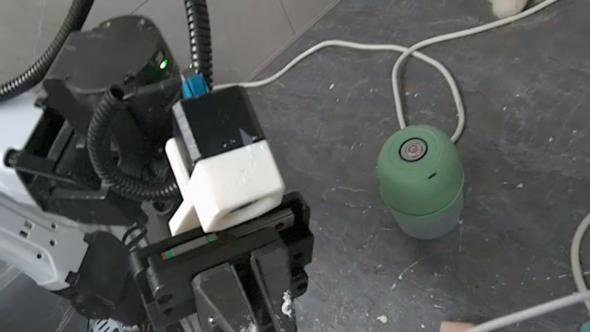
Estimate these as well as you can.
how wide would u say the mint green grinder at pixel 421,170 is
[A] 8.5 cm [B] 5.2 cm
A
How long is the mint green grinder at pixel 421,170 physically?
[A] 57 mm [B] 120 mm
B
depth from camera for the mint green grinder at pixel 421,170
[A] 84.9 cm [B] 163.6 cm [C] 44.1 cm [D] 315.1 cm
C
